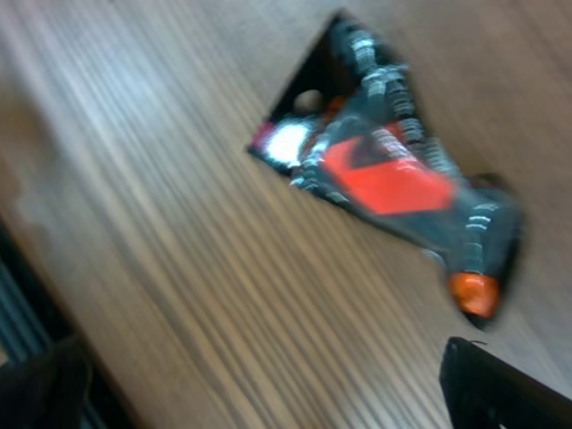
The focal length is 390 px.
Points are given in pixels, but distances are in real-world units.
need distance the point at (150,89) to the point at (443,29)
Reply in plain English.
6.4 inches or so.

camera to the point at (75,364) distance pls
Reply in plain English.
Estimated at 3.4 inches.

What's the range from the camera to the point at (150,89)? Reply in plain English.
Close to 9.0 inches.

